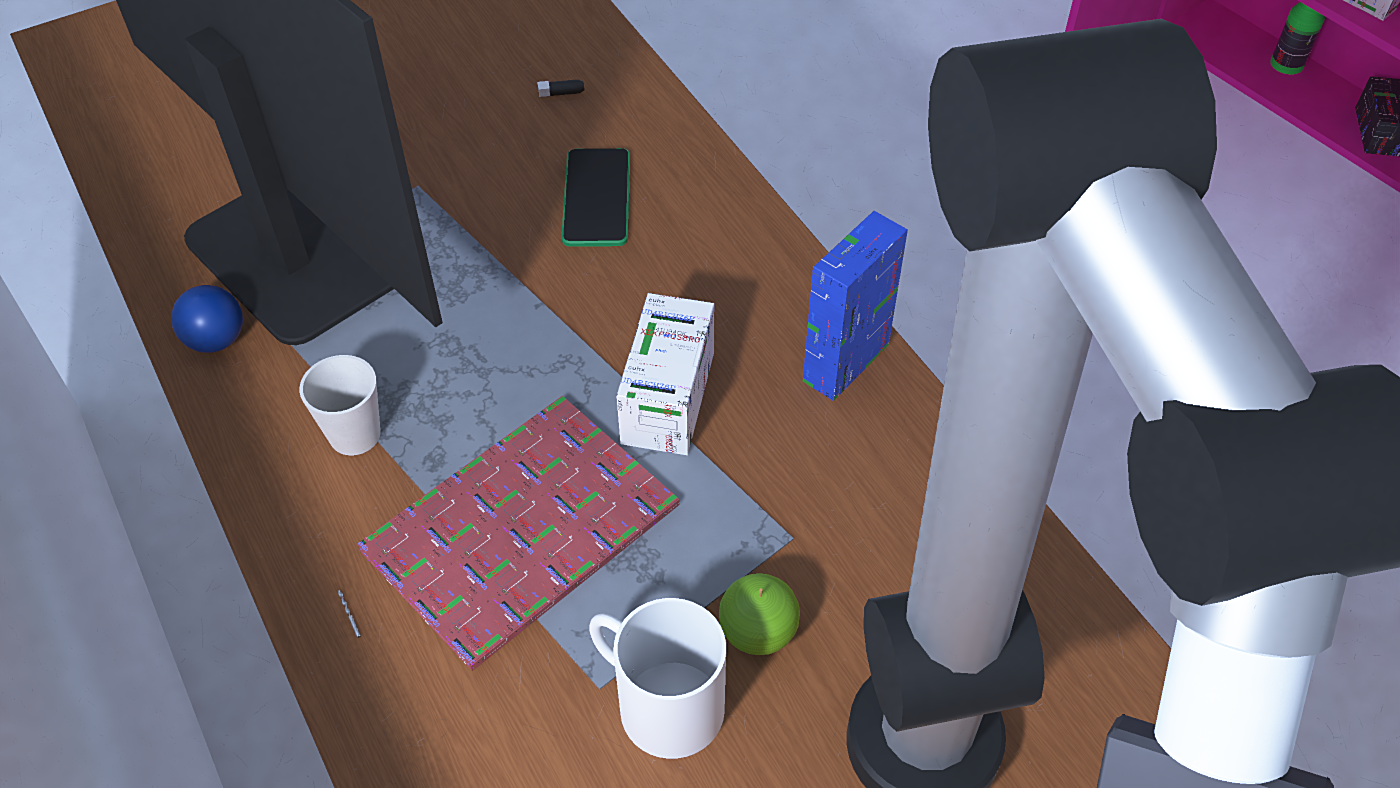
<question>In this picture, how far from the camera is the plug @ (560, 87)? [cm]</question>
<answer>161</answer>
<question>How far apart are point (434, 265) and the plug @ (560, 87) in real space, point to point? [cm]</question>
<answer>29</answer>
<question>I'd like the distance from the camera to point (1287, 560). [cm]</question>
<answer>60</answer>
